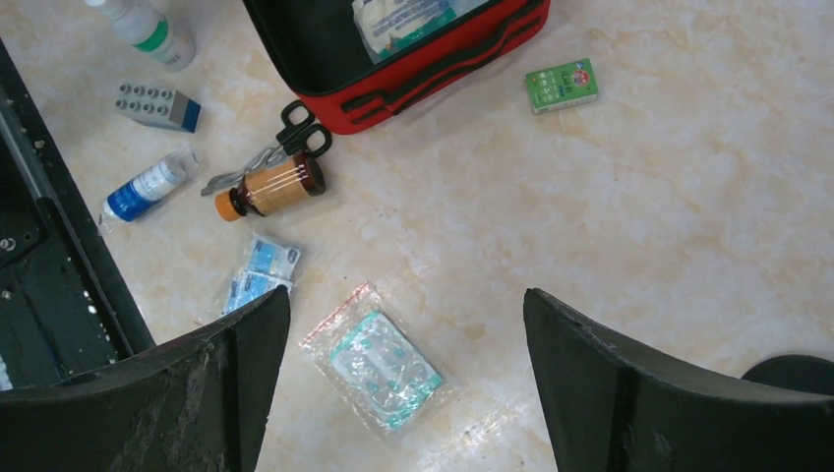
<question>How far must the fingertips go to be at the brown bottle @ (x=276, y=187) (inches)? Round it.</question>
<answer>11 inches</answer>
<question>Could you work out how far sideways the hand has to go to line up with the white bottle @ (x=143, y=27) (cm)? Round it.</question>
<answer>left: 26 centimeters</answer>
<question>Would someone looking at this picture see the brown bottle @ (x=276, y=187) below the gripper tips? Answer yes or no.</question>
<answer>no</answer>
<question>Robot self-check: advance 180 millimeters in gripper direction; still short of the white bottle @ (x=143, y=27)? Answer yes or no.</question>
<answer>yes</answer>
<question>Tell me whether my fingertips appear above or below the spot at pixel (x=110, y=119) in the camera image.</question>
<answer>below</answer>
